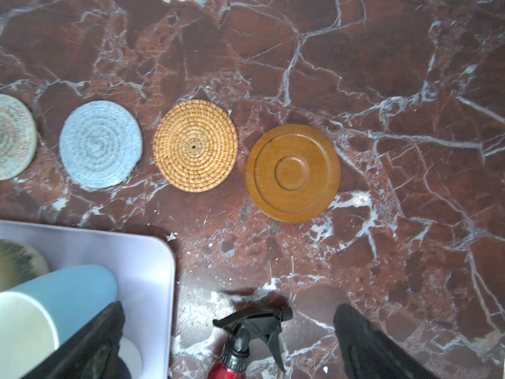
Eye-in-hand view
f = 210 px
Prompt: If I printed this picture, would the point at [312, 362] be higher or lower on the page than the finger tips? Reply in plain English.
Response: In the picture, the point at [312, 362] appears lower than the finger tips.

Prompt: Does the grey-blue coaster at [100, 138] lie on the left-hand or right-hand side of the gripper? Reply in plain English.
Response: Left, that's it.

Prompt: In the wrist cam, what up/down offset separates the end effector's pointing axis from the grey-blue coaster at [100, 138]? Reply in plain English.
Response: About 20 mm up.

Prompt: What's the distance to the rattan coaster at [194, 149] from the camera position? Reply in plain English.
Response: It's about 267 mm away.

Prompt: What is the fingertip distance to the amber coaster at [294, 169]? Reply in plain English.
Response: Something like 195 mm.

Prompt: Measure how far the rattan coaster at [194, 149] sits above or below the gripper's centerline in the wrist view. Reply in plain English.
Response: Move 10 mm up.

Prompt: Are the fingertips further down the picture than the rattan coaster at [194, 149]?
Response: Yes.

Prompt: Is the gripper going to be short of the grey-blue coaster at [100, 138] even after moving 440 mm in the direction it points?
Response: no

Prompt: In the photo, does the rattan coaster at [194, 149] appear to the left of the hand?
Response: yes

